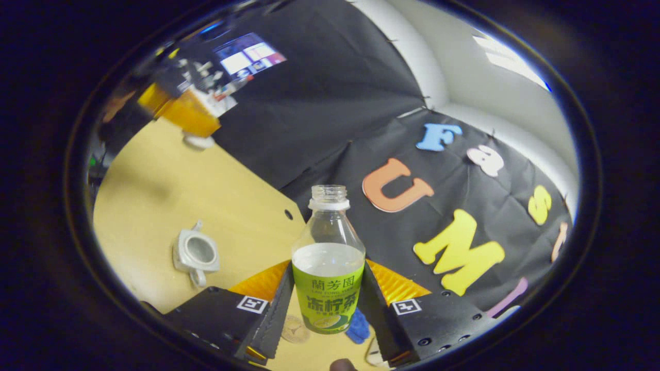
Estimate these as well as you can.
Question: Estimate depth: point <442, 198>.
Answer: 24.7 in

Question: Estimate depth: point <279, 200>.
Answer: 32.2 in

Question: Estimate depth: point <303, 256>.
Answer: 4.2 in

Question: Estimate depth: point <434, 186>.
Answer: 26.6 in

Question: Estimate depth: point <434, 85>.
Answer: 56.0 in

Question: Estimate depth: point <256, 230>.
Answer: 17.4 in

